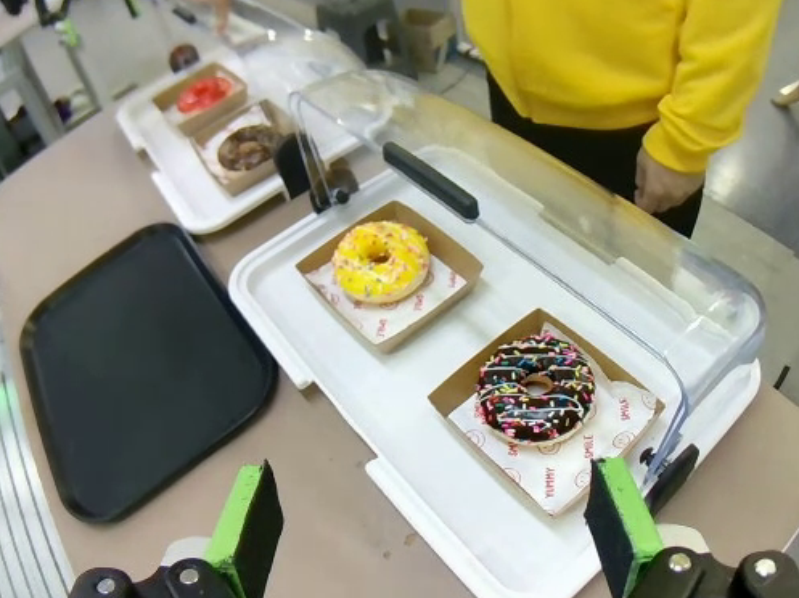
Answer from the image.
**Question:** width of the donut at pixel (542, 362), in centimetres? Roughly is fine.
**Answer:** Approximately 9 centimetres

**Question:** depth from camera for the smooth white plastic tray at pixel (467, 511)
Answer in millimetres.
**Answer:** Approximately 422 millimetres

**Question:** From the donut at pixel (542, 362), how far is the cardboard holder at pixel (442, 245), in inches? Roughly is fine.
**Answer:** Approximately 7 inches

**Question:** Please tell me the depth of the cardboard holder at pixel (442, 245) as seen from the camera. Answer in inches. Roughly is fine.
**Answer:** Approximately 23 inches

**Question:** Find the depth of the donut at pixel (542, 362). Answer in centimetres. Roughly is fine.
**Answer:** Approximately 46 centimetres

